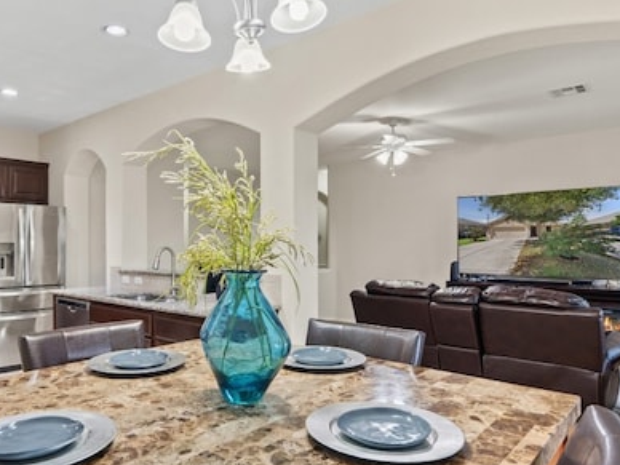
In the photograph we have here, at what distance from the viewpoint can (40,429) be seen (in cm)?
99

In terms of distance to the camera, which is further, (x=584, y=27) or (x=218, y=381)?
(x=584, y=27)

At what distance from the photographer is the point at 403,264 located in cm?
762

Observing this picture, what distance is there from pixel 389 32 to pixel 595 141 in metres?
4.57

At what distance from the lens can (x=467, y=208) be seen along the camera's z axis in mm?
6998

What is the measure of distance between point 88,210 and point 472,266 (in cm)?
508

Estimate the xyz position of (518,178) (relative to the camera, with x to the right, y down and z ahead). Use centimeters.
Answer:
(272, -72, 673)

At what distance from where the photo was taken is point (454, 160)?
724 cm

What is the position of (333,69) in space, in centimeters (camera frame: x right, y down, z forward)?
(13, -100, 301)

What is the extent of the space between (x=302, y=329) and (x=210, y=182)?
2024 mm

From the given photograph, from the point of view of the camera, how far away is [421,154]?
7174 mm

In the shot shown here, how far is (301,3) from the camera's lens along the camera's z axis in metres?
1.66

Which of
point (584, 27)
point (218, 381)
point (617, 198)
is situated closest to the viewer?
point (218, 381)

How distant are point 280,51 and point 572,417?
107 inches

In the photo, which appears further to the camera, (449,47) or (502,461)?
(449,47)

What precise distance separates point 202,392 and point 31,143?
536 centimetres

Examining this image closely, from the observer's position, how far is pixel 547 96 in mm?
4690

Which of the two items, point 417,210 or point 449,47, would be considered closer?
point 449,47

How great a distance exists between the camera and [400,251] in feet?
25.1

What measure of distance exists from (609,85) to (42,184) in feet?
19.1

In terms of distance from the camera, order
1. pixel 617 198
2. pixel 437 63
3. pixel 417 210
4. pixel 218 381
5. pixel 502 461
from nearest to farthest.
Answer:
pixel 502 461, pixel 218 381, pixel 437 63, pixel 617 198, pixel 417 210

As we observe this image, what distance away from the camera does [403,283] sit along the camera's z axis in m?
4.16

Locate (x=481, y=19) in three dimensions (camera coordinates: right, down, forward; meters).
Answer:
(0.82, -1.02, 2.45)
